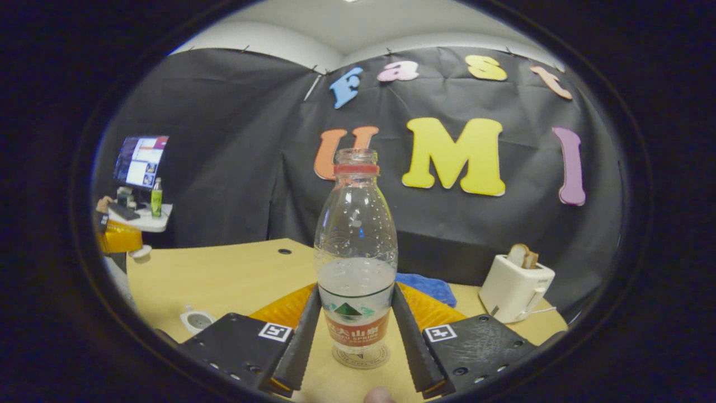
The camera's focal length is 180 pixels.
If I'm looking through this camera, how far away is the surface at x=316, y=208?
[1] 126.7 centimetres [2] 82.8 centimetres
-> 2
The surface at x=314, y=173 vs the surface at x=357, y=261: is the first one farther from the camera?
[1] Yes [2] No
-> 1
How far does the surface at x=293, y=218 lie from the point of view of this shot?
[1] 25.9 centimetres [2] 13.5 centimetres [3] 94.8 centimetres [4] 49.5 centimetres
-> 3
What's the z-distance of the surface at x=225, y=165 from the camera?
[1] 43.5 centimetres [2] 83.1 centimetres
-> 2
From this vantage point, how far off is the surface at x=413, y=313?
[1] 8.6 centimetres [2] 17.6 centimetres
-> 1
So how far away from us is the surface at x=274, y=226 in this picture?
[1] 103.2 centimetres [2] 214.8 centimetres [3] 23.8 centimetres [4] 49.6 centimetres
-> 1
